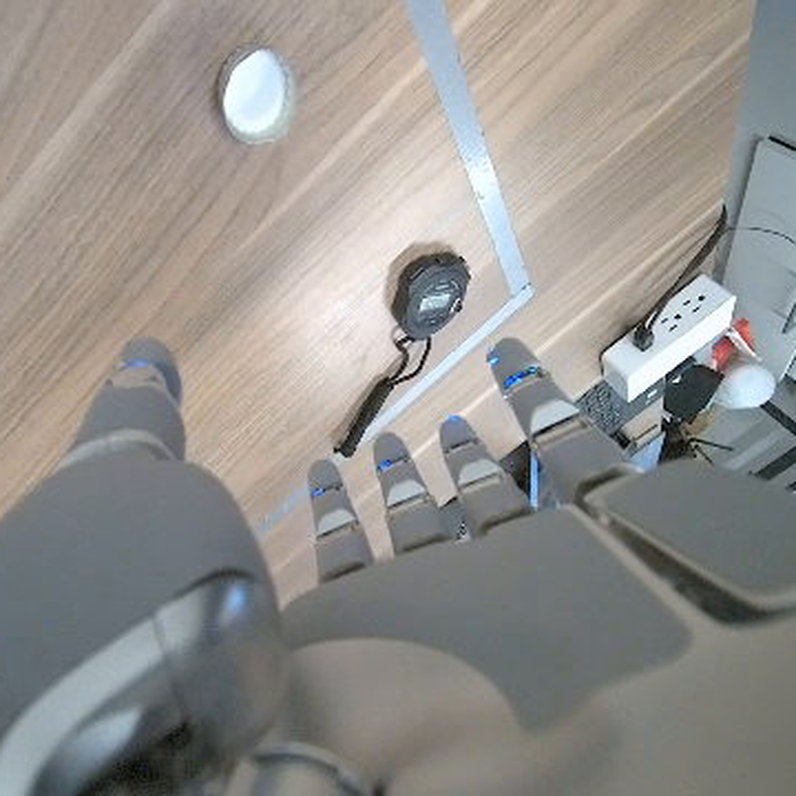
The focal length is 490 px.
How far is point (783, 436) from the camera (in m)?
1.759
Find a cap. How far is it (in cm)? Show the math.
Location: (255, 89)
Edges: (219, 99), (292, 92)
Span in pixels = √((292 − 219)² + (99 − 92)²) = 73 px
True span ≈ 3.8 cm
Distance from the camera = focal length × true span / span in pixels = 490 × 3.8 / 73 = 25.5 cm
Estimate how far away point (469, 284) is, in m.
0.420
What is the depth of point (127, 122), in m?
0.237
